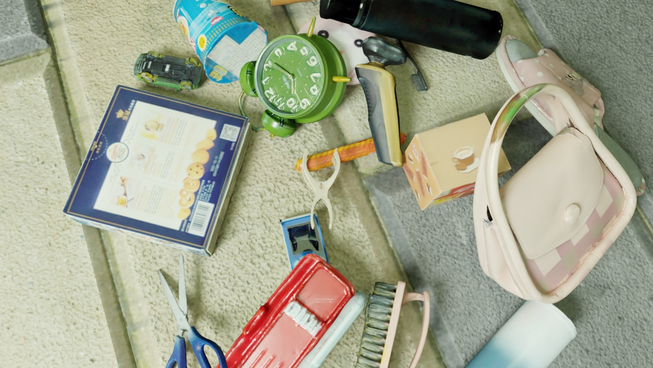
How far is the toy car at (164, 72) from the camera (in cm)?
64.0
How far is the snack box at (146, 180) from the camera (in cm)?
59.5
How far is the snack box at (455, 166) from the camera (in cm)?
58.7
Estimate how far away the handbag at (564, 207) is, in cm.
52.6
